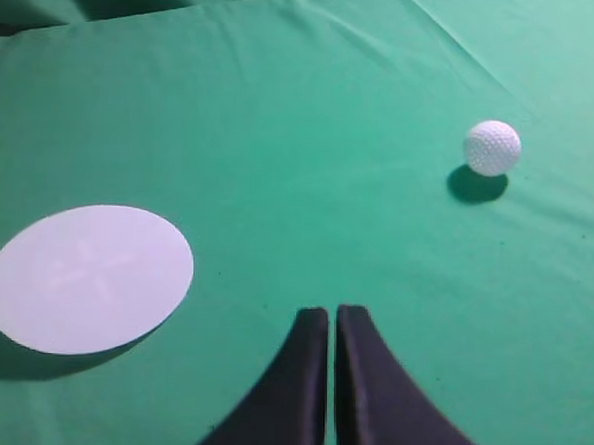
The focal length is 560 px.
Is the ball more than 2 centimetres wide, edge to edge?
Yes

